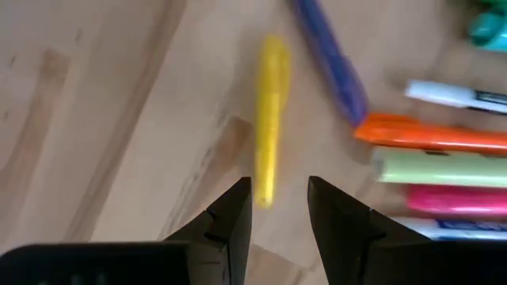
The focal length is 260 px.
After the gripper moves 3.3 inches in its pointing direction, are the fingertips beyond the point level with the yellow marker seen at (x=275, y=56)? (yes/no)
Yes

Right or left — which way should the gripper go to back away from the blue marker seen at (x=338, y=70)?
Left

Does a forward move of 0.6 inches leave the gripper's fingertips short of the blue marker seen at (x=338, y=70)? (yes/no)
Yes

